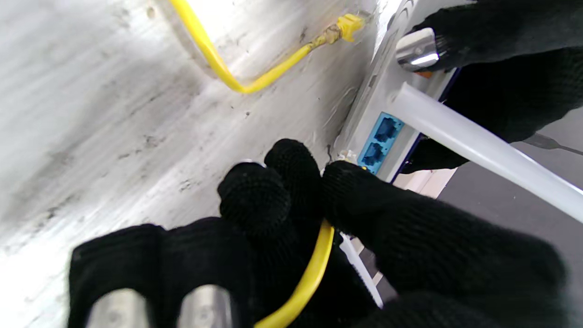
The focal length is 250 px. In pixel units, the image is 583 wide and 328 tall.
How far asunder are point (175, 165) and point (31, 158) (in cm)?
5.1

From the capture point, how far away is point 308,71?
0.171 m

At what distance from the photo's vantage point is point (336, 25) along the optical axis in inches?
6.67

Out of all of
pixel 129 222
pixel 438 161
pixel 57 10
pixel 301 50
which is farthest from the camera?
pixel 438 161

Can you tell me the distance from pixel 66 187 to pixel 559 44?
18.3cm

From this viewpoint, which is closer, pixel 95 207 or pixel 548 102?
pixel 95 207

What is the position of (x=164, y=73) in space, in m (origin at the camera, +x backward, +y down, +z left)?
(-0.099, -0.035, 0.050)

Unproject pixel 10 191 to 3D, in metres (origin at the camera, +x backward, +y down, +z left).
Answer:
(-0.078, 0.009, 0.089)

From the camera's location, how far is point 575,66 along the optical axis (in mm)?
112

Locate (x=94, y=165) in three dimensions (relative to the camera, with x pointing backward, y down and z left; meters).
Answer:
(-0.094, 0.000, 0.074)

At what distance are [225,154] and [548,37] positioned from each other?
0.469 ft

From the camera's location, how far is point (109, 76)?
0.085 metres

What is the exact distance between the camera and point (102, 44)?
0.080m

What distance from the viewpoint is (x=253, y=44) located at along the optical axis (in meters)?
0.126

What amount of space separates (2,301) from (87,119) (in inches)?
2.94

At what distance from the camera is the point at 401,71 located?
12.0 cm

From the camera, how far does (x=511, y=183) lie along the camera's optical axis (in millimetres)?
568

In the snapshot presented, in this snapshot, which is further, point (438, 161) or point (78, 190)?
point (438, 161)

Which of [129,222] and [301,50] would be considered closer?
[129,222]

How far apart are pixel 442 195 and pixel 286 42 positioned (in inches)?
22.91

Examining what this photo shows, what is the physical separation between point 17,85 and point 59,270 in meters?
0.074

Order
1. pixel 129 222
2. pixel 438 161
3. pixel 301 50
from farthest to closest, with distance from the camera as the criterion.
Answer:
pixel 438 161
pixel 301 50
pixel 129 222

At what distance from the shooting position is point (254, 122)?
0.494ft
